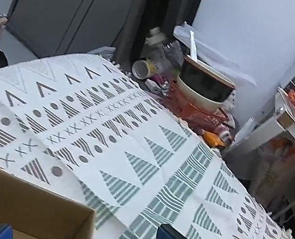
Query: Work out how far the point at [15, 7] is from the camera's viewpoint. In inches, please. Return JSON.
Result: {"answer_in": 59.6}
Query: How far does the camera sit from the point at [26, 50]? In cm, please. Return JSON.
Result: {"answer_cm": 147.9}
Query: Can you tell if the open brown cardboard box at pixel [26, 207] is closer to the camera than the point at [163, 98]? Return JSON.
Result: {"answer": true}
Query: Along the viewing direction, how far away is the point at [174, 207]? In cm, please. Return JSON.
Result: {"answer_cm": 52.1}
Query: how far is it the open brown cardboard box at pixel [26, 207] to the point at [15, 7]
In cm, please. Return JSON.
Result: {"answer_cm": 156.5}
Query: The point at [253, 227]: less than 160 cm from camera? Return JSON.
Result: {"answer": true}
